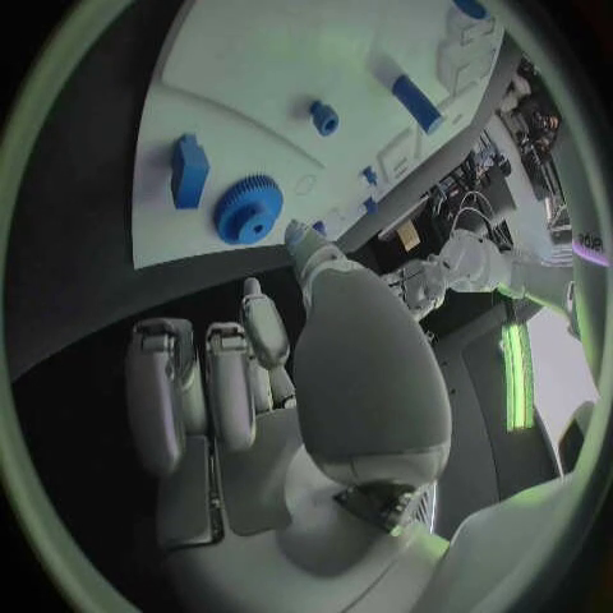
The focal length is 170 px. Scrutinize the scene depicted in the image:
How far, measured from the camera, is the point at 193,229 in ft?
0.39

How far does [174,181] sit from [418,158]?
0.34 m

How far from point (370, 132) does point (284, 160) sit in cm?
9.1

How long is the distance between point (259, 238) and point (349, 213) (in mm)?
215

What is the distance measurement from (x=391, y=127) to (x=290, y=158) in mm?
120

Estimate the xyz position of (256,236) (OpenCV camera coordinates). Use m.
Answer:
(-0.038, -0.047, 0.138)

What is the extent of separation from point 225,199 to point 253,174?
25mm

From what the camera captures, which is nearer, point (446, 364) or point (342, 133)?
point (342, 133)

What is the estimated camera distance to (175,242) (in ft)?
0.38

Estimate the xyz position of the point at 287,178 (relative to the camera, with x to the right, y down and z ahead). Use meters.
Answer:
(-0.012, -0.088, 0.133)

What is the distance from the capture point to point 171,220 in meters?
0.10

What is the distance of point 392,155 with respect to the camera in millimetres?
166

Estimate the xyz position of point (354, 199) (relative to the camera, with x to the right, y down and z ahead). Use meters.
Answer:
(0.085, -0.138, 0.251)

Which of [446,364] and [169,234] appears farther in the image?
[446,364]

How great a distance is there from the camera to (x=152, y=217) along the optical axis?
8.2 cm

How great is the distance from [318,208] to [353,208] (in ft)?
0.34

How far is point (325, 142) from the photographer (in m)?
0.11

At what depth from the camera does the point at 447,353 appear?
1890 millimetres

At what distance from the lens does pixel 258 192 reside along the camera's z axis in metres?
0.11

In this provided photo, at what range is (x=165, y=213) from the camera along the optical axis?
0.09 m

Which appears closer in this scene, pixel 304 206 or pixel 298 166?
pixel 298 166

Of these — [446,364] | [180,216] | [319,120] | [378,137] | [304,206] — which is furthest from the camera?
[446,364]

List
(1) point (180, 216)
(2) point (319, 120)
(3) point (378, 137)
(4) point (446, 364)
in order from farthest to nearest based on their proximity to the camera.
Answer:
(4) point (446, 364) > (3) point (378, 137) > (1) point (180, 216) > (2) point (319, 120)
